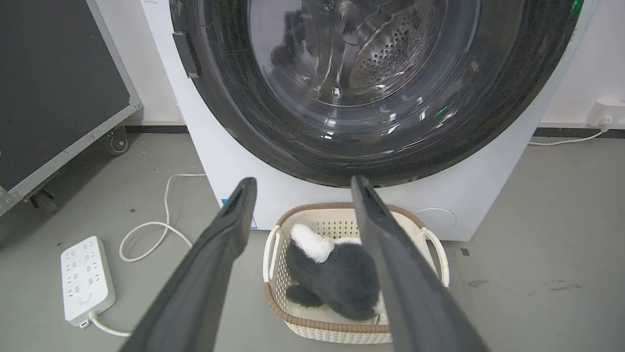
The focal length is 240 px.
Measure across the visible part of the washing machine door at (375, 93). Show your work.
Physical span: about 46.3 cm
Edges: (199, 93), (537, 93)
Apparent span = 537 - 199 = 338 px
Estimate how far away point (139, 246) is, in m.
0.645
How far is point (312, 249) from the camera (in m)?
0.455
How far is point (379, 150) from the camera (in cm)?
37.9
